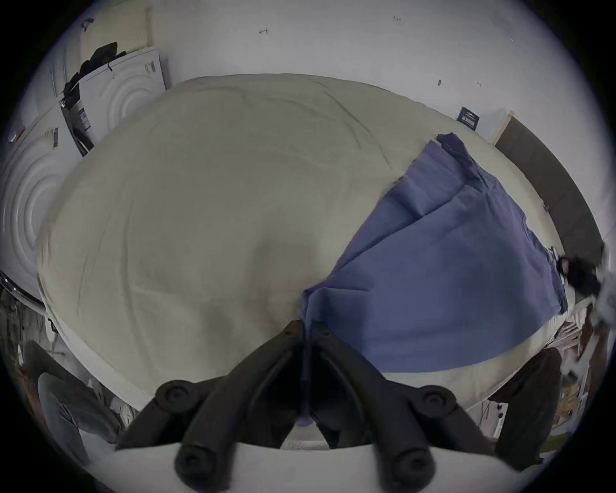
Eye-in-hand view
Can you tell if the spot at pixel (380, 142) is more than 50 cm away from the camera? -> no
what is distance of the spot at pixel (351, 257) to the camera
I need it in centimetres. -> 14.1
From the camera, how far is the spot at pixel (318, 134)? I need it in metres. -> 0.232
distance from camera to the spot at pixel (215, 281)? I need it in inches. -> 4.7
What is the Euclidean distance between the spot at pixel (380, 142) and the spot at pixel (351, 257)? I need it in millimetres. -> 222
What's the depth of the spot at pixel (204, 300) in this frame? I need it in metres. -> 0.112
